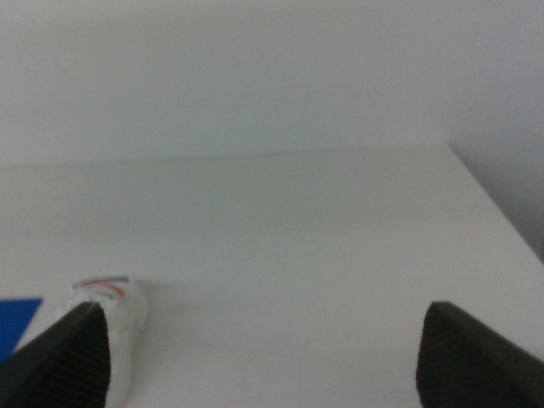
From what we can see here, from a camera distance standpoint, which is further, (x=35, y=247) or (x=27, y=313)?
(x=35, y=247)

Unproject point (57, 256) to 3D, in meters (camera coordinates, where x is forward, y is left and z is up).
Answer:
(0.463, 0.200, -0.049)

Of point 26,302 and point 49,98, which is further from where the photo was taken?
point 49,98

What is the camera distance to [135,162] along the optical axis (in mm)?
650

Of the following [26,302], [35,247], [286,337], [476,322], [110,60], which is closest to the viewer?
[476,322]

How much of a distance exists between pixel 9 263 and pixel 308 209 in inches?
11.48

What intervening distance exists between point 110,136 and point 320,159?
26.2cm

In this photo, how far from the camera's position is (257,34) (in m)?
0.579

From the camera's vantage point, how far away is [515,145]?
66.3 centimetres

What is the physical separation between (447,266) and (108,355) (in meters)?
0.365

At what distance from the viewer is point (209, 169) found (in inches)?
24.56

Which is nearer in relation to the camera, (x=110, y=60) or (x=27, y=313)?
(x=27, y=313)

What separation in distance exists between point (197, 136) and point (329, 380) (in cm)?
38.7

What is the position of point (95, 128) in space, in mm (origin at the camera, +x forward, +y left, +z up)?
(621, 218, 94)

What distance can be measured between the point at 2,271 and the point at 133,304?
0.168 metres

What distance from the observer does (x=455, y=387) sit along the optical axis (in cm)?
10.3

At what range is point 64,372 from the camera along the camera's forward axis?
0.089 meters

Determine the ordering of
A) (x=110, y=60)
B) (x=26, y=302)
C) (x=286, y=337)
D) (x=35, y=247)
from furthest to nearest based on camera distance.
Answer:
(x=110, y=60), (x=35, y=247), (x=26, y=302), (x=286, y=337)

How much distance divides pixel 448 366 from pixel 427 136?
57.9 centimetres

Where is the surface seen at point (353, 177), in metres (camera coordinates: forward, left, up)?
(0.589, -0.091, 0.030)

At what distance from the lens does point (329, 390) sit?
31.9cm

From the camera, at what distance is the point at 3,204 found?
0.559 meters

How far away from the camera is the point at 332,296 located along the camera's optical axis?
39.9 centimetres
